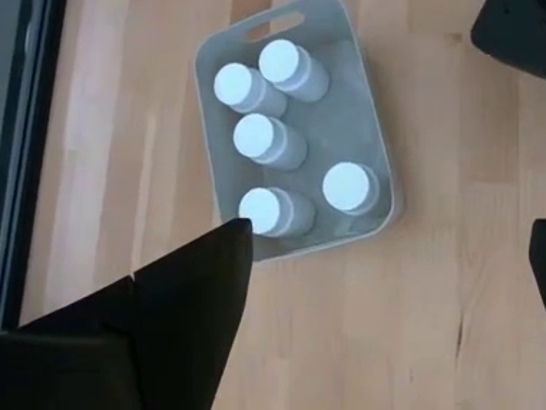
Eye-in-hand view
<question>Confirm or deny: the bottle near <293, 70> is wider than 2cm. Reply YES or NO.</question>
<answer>YES.</answer>
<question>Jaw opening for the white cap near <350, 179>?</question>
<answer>4.2cm.</answer>
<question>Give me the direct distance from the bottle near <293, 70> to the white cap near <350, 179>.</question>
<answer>10.2cm.</answer>
